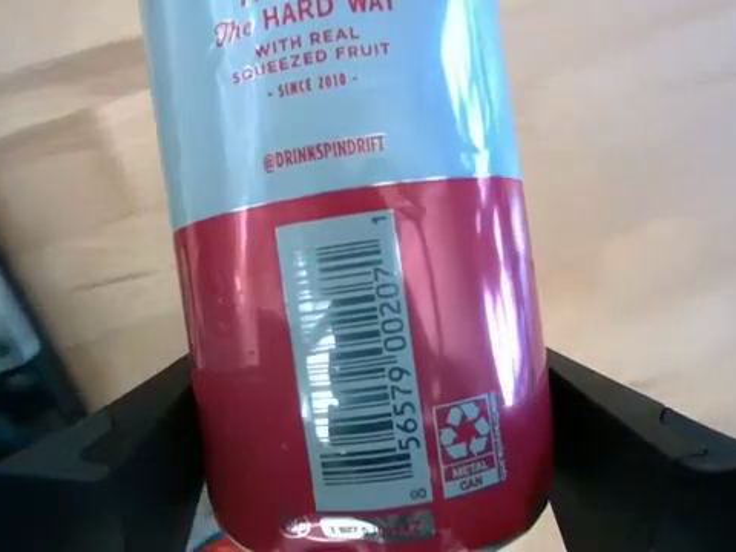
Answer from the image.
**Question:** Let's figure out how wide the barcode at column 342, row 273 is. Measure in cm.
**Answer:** 1.6 cm

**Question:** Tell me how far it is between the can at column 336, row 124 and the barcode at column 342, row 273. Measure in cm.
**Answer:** 2.1 cm

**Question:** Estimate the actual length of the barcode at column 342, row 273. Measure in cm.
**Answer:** 4.1 cm

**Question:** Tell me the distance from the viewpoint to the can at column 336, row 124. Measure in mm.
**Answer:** 70 mm

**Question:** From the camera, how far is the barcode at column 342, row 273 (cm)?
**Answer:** 7.0 cm

